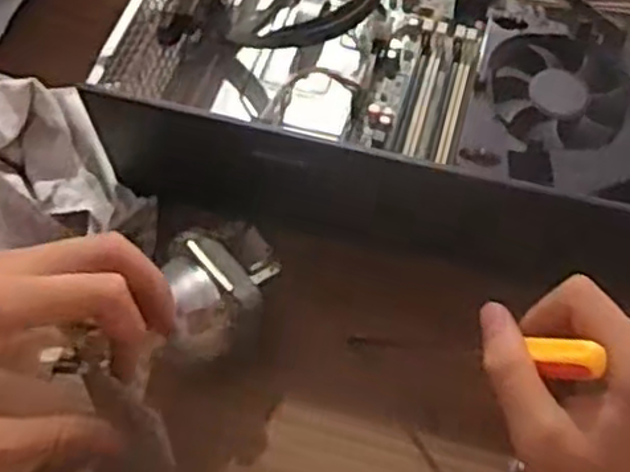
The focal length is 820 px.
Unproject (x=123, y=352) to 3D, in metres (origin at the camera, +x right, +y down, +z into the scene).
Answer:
(-0.075, 0.045, 0.355)

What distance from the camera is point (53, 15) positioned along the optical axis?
0.570 metres

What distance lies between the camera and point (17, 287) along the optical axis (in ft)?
1.095

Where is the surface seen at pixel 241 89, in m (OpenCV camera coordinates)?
(-0.047, -0.096, 0.532)

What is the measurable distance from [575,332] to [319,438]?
0.155m

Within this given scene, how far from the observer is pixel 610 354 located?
33.8 cm

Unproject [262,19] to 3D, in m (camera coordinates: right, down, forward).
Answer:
(-0.036, -0.150, 0.560)

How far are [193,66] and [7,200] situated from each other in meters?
0.143

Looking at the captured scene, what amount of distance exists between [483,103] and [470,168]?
0.141ft

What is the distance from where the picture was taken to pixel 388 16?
20.39 inches

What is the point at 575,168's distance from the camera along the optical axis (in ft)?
1.366

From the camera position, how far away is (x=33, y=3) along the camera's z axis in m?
0.562

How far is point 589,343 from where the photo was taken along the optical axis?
0.338m

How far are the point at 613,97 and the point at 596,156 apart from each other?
0.044m

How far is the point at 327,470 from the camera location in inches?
17.21

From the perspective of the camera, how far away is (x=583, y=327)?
34.3cm

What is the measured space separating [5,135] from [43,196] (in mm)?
39
